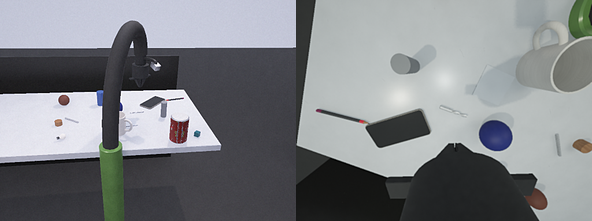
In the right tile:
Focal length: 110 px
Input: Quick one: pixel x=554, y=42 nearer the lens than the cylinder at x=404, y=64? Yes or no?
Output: no
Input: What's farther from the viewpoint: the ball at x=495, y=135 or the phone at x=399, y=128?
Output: the phone
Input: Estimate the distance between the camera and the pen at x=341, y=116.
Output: 25.8 cm
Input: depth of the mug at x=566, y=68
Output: 20.6 cm
